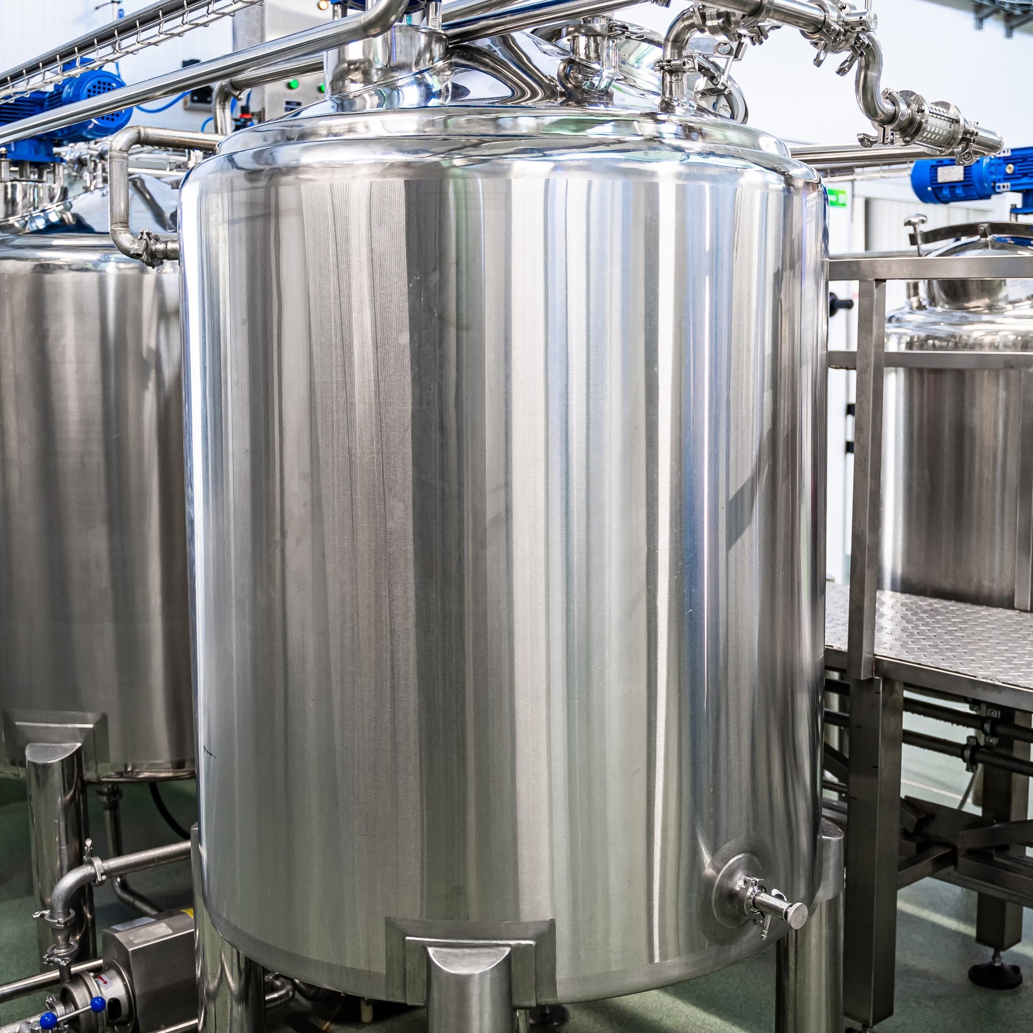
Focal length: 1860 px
### What distance separates the spot at [421, 830] from the camera?
about 3.65 metres

### From where the camera is, is the curved pipe elbow at [121, 188] the more distant one compared to the spot at [499, 182]? Reply YES or NO.
YES

### Depth of the tri-clamp fitting at [750, 897] from the viewer?
about 3.79 metres

### What's the camera's distance to the spot at [405, 317]?
about 3.52 metres

### Range to the spot at [733, 238]?
about 3.61 metres

